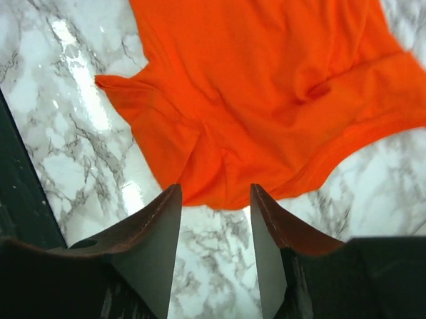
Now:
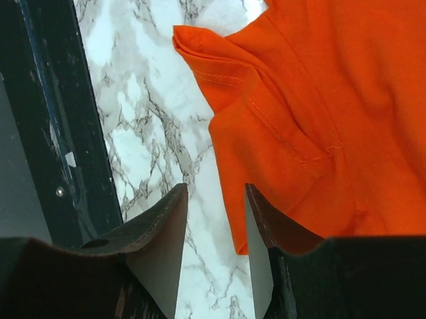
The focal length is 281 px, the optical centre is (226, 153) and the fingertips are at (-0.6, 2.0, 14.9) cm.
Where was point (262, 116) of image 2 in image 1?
[163, 112]
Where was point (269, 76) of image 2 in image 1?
[160, 93]
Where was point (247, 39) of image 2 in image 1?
[143, 77]
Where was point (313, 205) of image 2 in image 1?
[201, 156]
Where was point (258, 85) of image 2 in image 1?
[156, 97]
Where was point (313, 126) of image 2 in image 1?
[189, 114]
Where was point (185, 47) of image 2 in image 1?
[106, 85]
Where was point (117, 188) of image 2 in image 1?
[53, 207]
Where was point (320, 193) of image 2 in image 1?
[202, 149]
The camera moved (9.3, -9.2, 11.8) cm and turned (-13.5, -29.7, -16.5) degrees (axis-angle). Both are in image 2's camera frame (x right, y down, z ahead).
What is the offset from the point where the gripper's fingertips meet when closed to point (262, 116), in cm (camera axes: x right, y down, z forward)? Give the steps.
Same point in image 1: (163, 112)
Lens distortion: small
Corrected for the turn = (163, 112) rotated by (13.5, 29.7, 16.5) degrees = (339, 42)
Parallax in x = 339 - 262 = 77 px
Pixels from centre = 339 - 226 = 113 px
Depth = (focal length * move right - pixels from centre * move ahead) / parallax = (281 * 9.3 - 113 * 11.8) / 77 = (2613.3 - 1333.4) / 77 = 1279.9 / 77 = 16.6 cm
Right of the camera = (x - centre x) * depth / focal length = (262 - 226) * 16.6 / 281 = 2.1 cm
Down from the camera = (y - centre y) * depth / focal length = (116 - 153) * 16.6 / 281 = -2.2 cm
Offset = (right, down, depth) - fingertips = (2.1, -2.2, 16.6) - (-0.6, 2.0, 14.9) = (2.7, -4.2, 1.7) cm
If I closed now, would that point be between the fingertips? no
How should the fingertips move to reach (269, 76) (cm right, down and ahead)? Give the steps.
Same point in image 1: (160, 93)
Lens distortion: small
Corrected for the turn = (160, 93) rotated by (13.5, 29.7, 16.5) degrees = (342, 19)
Parallax in x = 342 - 269 = 73 px
Pixels from centre = 342 - 226 = 116 px
Depth = (focal length * move right - pixels from centre * move ahead) / parallax = (281 * 9.3 - 116 * 11.8) / 73 = (2613.3 - 1368.8) / 73 = 1244.5 / 73 = 17.0 cm
Right of the camera = (x - centre x) * depth / focal length = (269 - 226) * 17.0 / 281 = 2.6 cm
Down from the camera = (y - centre y) * depth / focal length = (76 - 153) * 17.0 / 281 = -4.7 cm
Offset = (right, down, depth) - fingertips = (2.6, -4.7, 17.0) - (-0.6, 2.0, 14.9) = (3.2, -6.7, 2.1) cm
If I closed now, would that point be between the fingertips? no
